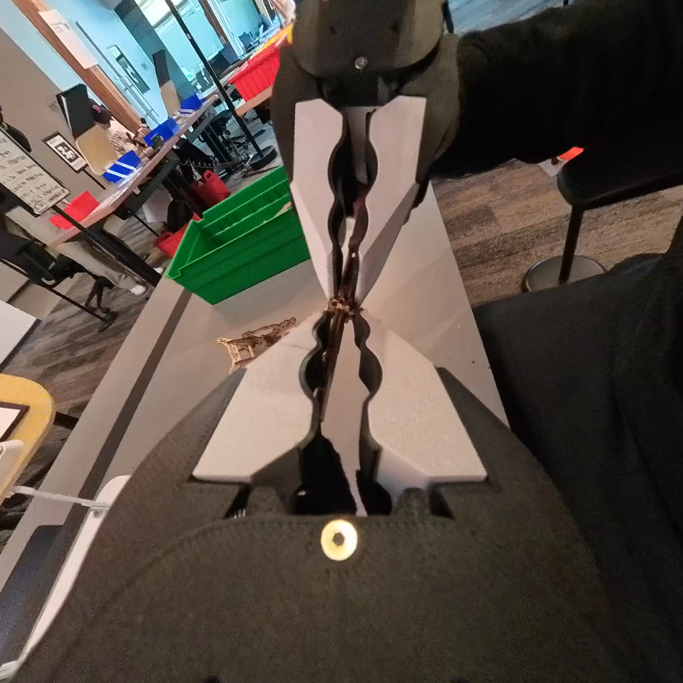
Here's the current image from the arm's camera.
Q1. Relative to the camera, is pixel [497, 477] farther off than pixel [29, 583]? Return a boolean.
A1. false

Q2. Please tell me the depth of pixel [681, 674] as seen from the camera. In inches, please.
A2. 6.0

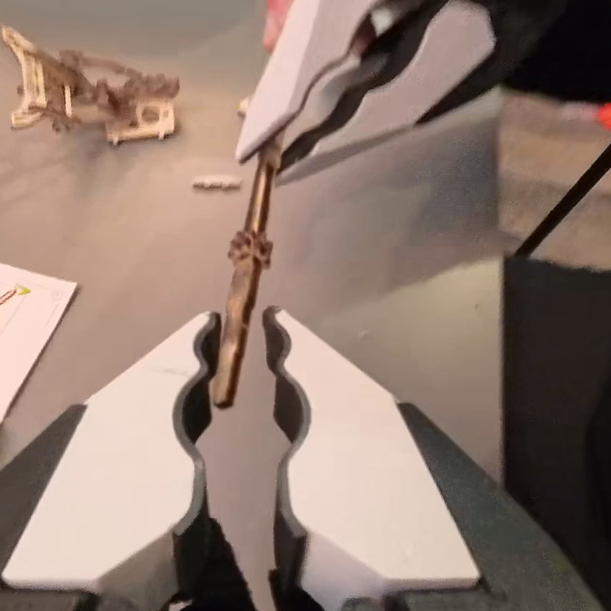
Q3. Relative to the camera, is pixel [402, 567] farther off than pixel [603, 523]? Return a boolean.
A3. false

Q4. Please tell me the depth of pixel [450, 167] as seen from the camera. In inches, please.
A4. 14.2

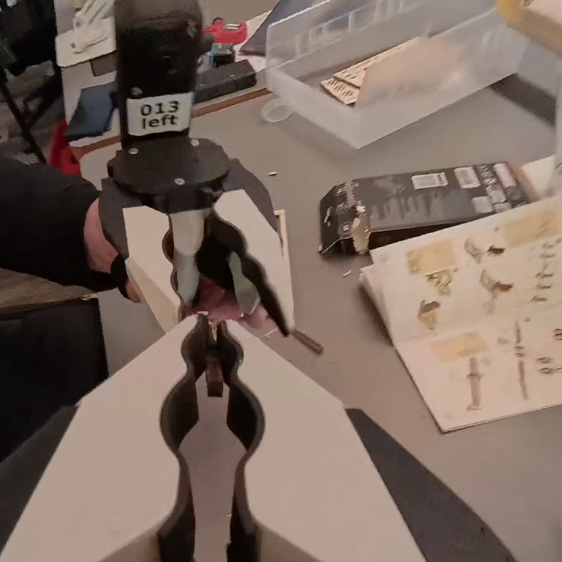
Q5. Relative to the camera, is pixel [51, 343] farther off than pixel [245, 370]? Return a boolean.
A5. true

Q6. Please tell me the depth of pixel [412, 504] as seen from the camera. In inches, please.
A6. 2.8

